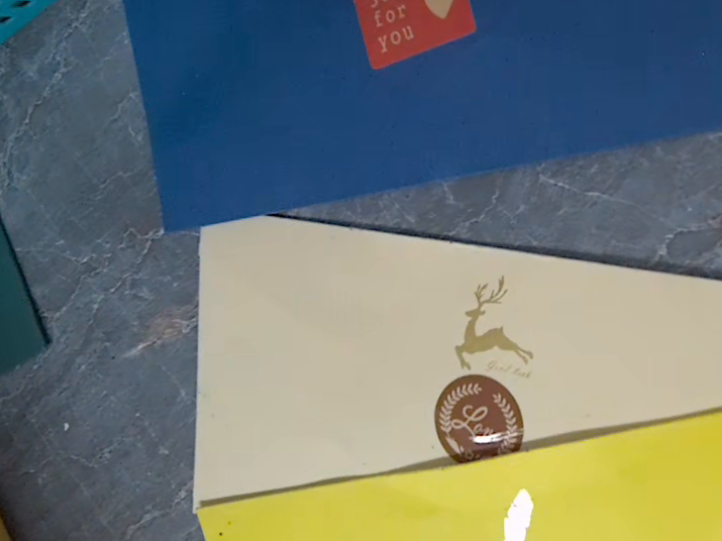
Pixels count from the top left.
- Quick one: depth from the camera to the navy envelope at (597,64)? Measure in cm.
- About 18.5 centimeters from the camera.
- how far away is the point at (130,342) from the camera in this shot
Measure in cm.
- I'd estimate 28.6 centimeters.
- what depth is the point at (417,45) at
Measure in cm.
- 21.0 centimeters or so.
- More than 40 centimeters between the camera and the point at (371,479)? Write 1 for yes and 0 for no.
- 0
